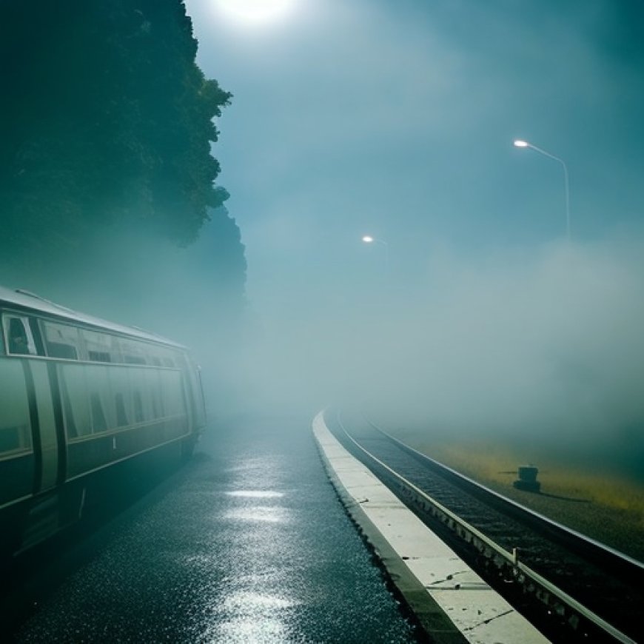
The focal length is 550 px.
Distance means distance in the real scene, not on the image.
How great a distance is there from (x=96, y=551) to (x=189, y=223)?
27132mm

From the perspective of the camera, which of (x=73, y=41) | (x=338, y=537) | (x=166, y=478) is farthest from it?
(x=73, y=41)

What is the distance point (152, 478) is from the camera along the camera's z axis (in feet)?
41.5

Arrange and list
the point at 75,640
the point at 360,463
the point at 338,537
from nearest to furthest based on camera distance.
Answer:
the point at 75,640
the point at 338,537
the point at 360,463

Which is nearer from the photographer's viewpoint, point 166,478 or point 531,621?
point 531,621

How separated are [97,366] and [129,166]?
16417mm

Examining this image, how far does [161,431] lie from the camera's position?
12.6m

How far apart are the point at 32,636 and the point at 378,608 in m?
2.89

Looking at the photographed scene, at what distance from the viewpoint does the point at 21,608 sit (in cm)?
506

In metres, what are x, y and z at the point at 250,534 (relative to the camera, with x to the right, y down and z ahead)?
(-0.98, 2.91, 7.58)

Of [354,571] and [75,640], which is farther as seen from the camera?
[354,571]

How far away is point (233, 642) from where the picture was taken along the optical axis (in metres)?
4.26

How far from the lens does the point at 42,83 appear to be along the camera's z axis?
21.0m

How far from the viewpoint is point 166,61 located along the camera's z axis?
27.6 metres

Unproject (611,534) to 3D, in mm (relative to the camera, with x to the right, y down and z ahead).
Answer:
(4236, 3108, 8086)

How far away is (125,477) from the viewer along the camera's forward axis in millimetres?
10430

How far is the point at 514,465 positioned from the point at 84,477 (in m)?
11.9

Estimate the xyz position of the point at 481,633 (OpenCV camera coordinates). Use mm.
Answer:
(1262, 2463, 4367)

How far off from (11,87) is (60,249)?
618 cm

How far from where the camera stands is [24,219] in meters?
18.8

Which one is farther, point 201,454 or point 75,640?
point 201,454

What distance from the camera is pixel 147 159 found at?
24141 mm

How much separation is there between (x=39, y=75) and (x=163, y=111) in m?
7.29
